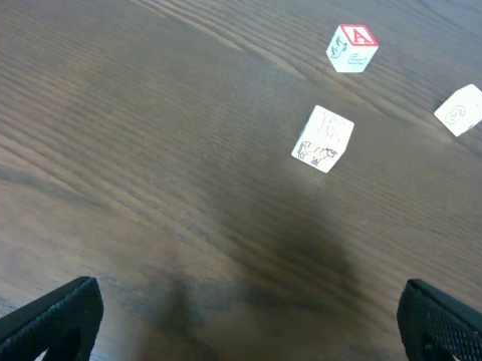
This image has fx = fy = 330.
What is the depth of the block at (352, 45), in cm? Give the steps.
Real span ≈ 4.5 cm
Endpoints: (336, 70), (365, 27)
Span in the image = √((365 − 336)² + (70 − 27)²) = 52 px
Distance from the camera = focal length × real span ÷ span in the image = 330 × 4.5 ÷ 52 = 28.6 cm
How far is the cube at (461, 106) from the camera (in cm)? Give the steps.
Real span ≈ 3.2 cm
Endpoints: (451, 96), (478, 122)
Span in the image = √((478 − 451)² + (122 − 96)²) = 37 px
Distance from the camera = focal length × real span ÷ span in the image = 330 × 3.2 ÷ 37 = 28.5 cm
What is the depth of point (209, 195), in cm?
21.1
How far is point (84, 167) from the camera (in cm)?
20.1
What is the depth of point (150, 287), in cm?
17.5
